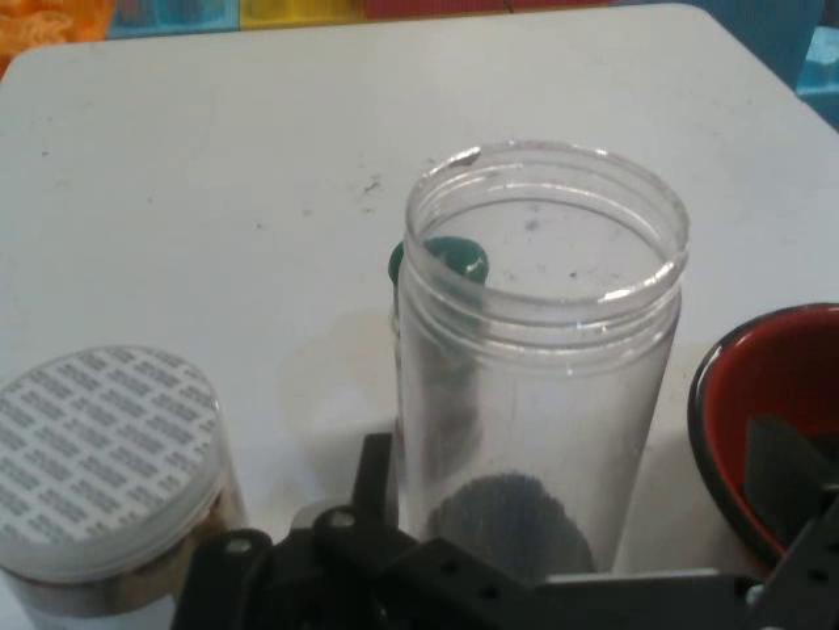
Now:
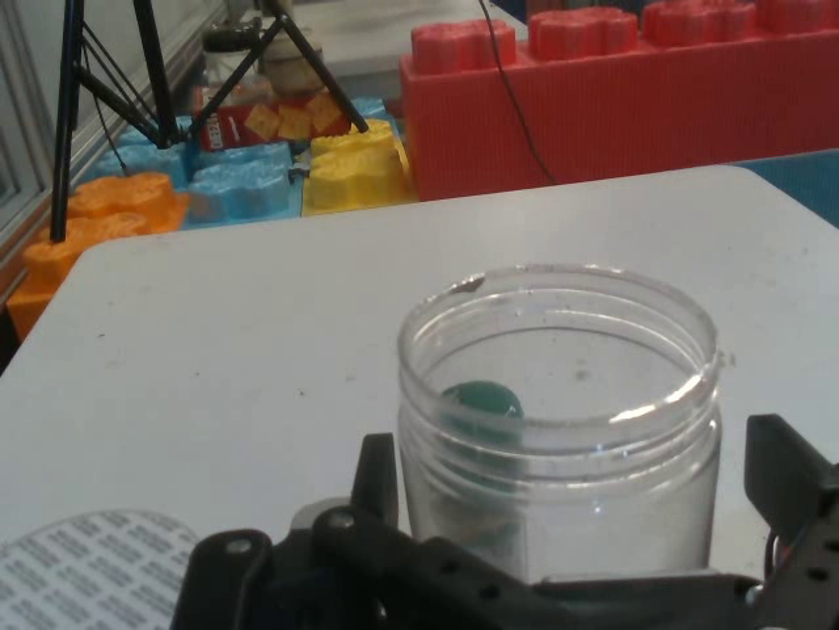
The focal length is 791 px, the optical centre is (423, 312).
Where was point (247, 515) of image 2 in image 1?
[212, 341]
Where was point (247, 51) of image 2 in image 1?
out of view
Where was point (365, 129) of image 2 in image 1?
out of view
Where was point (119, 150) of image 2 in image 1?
out of view
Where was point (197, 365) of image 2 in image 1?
[148, 191]
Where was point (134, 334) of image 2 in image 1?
[78, 153]
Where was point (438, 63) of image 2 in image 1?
out of view
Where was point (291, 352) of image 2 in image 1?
[245, 182]
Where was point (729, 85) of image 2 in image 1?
out of view
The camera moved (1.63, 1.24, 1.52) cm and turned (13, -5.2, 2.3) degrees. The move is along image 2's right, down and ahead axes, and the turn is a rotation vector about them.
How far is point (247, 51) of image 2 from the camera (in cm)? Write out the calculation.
In image 1: out of view, so can't triangulate
Estimated depth: about 102.9 cm
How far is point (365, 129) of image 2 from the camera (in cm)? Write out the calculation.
In image 1: out of view, so can't triangulate
Estimated depth: about 109.6 cm
